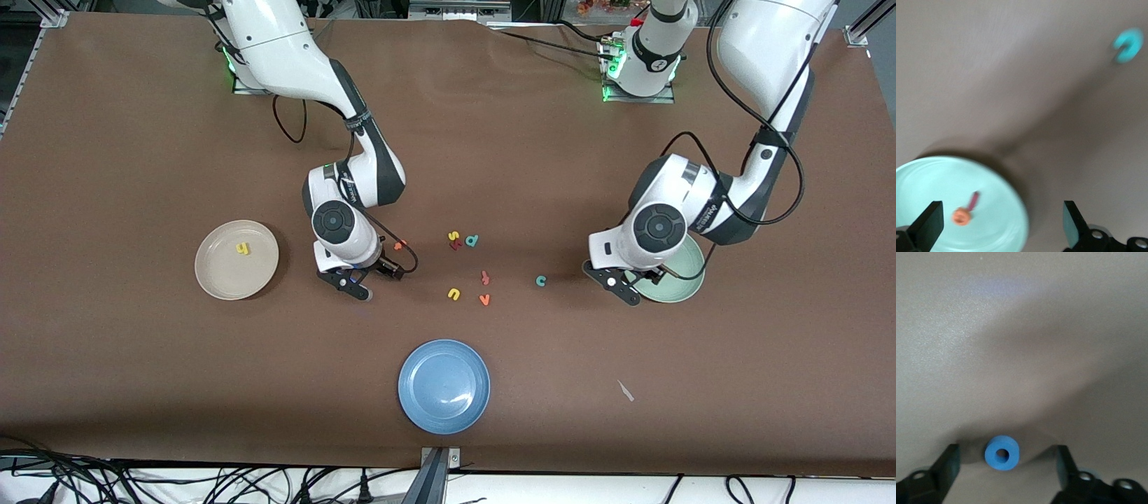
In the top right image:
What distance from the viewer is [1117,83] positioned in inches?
8.61

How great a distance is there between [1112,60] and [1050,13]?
0.079 meters

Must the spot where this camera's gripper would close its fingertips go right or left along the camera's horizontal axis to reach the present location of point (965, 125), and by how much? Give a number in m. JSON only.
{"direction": "left", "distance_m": 0.053}

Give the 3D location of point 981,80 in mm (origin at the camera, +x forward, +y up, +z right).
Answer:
(223, 50, -45)

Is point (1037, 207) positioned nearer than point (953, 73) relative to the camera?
No

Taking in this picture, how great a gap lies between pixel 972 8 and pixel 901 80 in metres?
0.112

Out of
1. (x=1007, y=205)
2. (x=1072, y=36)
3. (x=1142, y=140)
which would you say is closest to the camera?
(x=1072, y=36)

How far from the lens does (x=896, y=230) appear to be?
0.104 meters

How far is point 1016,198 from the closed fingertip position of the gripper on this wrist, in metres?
0.087

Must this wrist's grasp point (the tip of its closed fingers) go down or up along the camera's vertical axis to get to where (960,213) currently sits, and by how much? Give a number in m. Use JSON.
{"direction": "down", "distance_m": 0.057}

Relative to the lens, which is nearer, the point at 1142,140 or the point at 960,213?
the point at 1142,140

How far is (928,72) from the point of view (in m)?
0.222

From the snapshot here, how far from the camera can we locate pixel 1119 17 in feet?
0.649

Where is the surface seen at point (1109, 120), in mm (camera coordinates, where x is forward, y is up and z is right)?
(233, 6, 99)

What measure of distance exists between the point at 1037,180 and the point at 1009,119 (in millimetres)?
90

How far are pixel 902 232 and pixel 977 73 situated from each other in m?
0.163

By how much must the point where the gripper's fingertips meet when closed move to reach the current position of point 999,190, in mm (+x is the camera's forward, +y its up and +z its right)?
(94, -18, -14)

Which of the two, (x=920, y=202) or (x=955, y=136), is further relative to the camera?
(x=920, y=202)

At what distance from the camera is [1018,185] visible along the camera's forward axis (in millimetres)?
266

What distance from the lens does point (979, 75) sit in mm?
221

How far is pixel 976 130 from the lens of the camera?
24.3 centimetres

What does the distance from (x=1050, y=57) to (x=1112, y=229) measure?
0.249 m

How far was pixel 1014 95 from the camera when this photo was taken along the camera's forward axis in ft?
0.745

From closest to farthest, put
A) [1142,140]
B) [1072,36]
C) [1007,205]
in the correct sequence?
1. [1072,36]
2. [1142,140]
3. [1007,205]

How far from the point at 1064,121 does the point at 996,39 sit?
0.115 meters

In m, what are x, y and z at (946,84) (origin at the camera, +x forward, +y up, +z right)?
(0.225, 0.047, -0.085)

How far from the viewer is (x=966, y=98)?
23.0 centimetres
